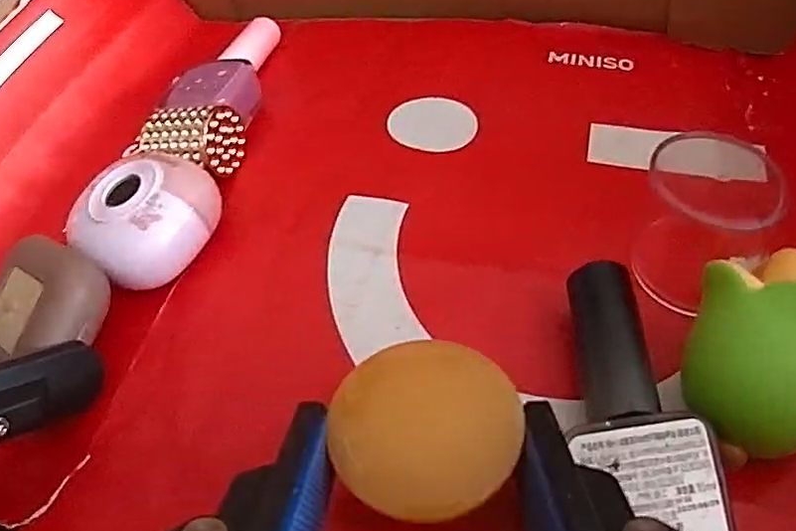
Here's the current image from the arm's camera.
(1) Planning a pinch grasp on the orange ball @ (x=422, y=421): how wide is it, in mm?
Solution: 37 millimeters
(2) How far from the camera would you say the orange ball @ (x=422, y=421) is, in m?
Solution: 0.107 meters
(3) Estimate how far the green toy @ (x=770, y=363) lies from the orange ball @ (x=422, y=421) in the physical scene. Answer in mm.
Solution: 72 millimeters
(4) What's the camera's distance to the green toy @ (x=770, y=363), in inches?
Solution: 4.3 inches
